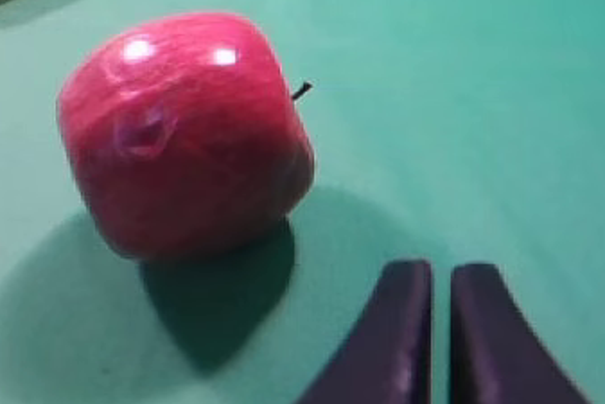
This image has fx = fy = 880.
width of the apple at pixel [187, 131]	6.6 centimeters
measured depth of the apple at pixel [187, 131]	25.1 centimeters
